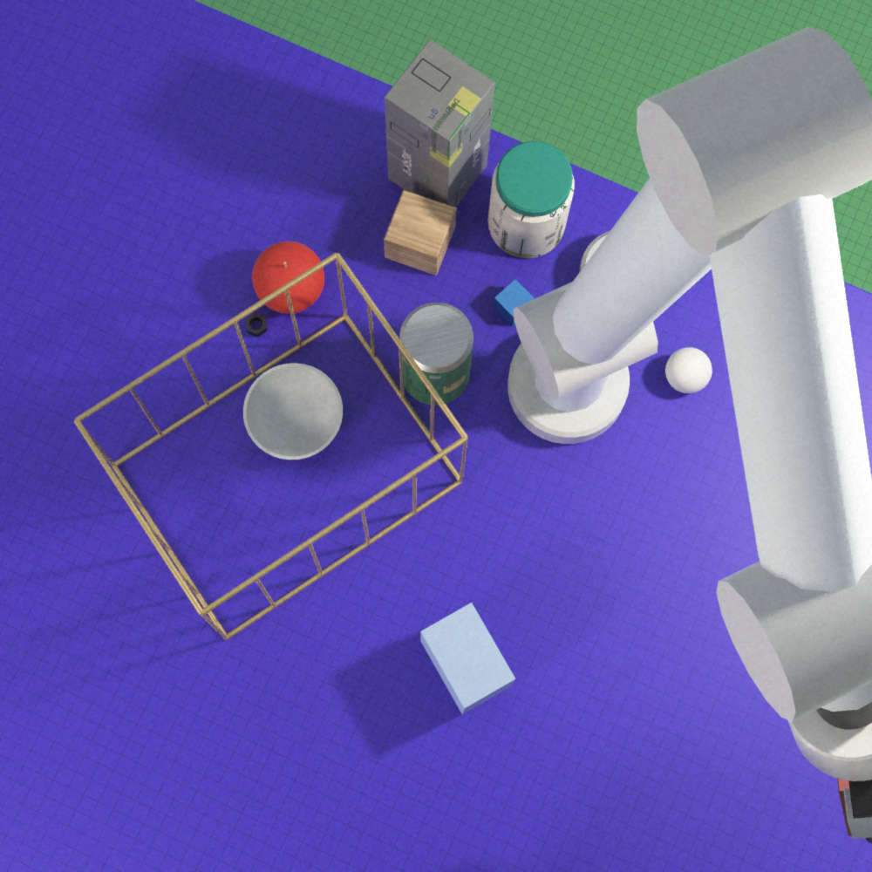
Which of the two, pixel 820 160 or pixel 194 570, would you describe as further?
pixel 194 570

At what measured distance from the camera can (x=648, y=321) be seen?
1204 mm

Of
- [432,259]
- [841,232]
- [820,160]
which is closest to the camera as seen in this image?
[820,160]

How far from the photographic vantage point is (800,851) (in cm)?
150.3

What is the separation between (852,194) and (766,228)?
1654 mm

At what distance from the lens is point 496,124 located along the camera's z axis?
7.997 ft

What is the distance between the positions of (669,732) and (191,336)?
0.587 meters

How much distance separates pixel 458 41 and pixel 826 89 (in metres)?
1.705

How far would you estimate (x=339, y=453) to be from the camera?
158.4 centimetres

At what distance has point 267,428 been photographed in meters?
1.582

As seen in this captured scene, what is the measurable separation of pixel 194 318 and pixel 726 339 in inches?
32.68

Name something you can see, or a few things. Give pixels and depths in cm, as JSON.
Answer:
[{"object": "block", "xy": [511, 300], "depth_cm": 159.2}]

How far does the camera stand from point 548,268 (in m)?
1.629

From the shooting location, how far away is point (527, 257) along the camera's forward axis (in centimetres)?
162.4

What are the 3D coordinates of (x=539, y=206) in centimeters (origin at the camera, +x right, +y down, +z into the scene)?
(9.4, -20.9, 151.3)

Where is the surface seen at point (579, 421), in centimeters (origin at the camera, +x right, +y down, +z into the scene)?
(13.4, -1.3, 155.8)

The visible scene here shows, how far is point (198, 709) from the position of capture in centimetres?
152.7

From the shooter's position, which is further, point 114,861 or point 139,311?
point 139,311
